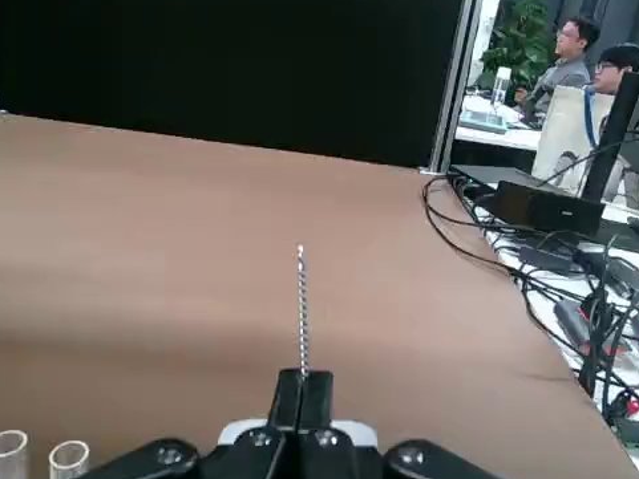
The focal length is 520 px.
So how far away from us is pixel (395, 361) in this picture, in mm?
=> 566 millimeters
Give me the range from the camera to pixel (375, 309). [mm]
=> 661 millimeters
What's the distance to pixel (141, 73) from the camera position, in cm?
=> 125.9 centimeters
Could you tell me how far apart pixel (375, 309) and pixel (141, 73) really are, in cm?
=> 93.0 centimeters
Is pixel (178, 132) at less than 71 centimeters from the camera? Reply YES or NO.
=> NO
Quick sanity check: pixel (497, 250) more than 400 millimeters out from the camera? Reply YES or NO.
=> YES
